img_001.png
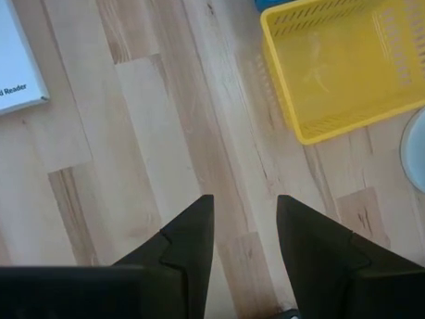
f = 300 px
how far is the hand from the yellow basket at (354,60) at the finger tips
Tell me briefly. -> Approximately 26.5 cm.
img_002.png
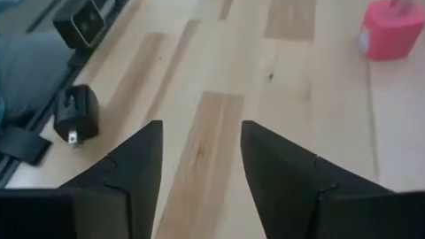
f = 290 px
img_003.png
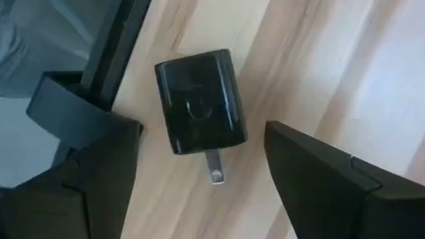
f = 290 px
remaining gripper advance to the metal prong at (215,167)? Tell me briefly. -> About 1.0 cm along the axis.
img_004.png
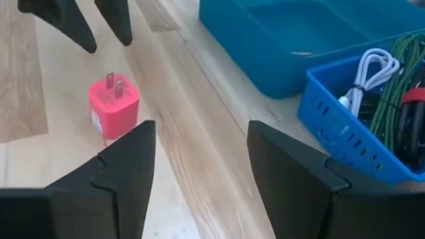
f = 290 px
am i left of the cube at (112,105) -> No
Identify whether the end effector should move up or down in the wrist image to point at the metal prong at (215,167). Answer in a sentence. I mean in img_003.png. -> That's a move down.
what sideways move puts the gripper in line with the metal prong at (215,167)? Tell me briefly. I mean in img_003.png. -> 0.7 cm right, approximately.
